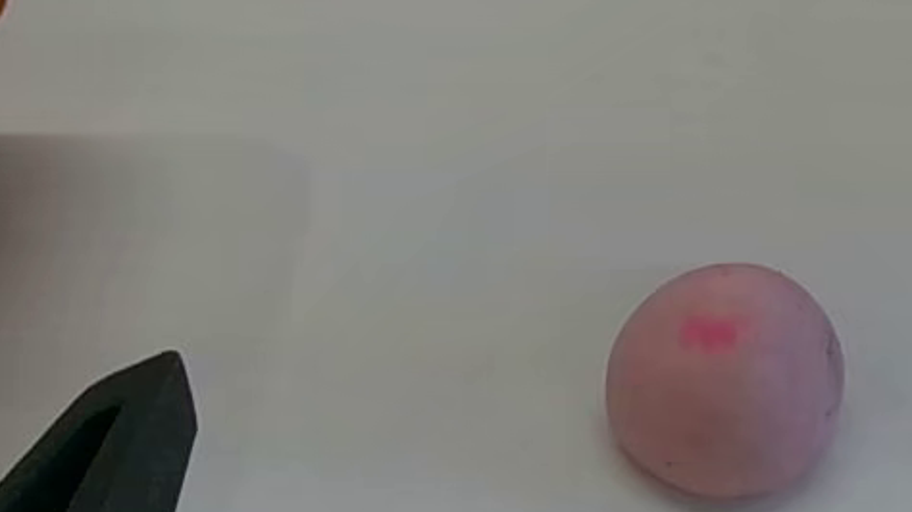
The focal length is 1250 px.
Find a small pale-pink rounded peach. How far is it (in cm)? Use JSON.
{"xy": [722, 366], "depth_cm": 28.2}
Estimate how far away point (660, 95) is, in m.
0.425
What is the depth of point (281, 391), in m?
0.330
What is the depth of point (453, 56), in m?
0.443
